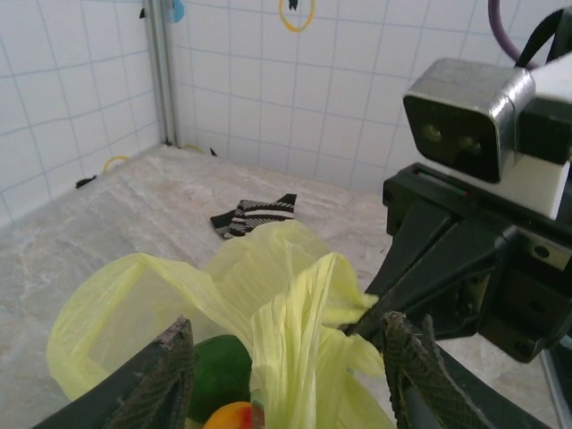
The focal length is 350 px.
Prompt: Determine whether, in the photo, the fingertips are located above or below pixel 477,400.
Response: In the photo, the fingertips are above pixel 477,400.

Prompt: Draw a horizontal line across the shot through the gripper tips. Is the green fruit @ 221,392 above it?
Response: No.

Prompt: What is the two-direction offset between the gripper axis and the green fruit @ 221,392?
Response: Move the gripper 51 mm left and 171 mm down.

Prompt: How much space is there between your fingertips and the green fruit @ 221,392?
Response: About 208 mm straight-line.

